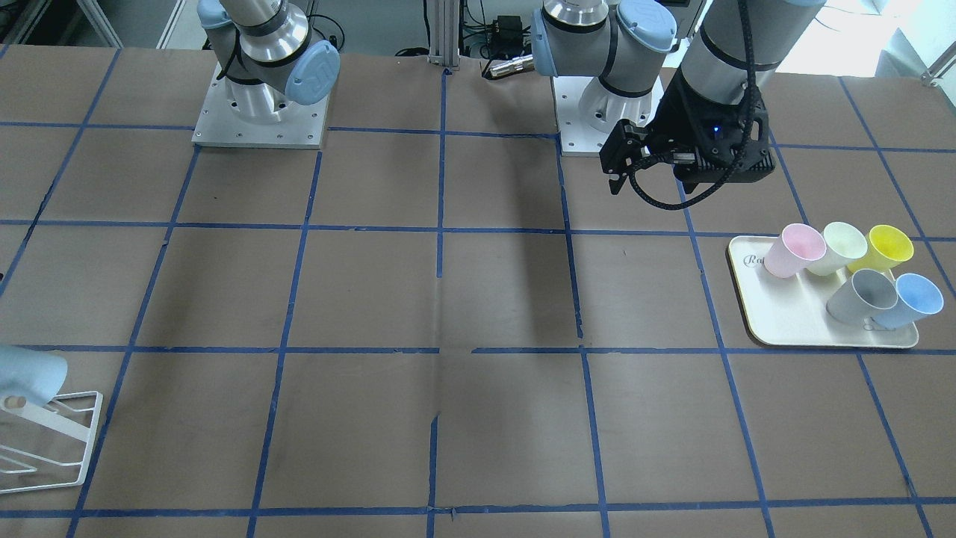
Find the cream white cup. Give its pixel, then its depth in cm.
(845, 243), 93.5 cm
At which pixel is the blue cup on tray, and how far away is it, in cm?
(918, 298), 88.3 cm
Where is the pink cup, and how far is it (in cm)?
(798, 245), 93.4 cm
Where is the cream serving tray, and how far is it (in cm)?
(790, 311), 91.5 cm
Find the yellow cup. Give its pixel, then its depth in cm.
(887, 247), 93.4 cm
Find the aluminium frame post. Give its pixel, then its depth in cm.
(444, 15), 109.0 cm
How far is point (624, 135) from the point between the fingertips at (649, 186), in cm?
11.9
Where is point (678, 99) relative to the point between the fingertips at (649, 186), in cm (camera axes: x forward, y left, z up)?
-14.7, 2.1, 5.6
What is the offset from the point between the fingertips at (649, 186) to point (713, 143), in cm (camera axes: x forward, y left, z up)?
-17.9, 0.3, 0.7
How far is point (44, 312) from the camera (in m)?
0.85
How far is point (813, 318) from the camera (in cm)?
90.8
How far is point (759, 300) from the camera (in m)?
0.93
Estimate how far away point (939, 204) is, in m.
1.05
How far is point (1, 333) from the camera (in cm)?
83.0
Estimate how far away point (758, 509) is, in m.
0.75
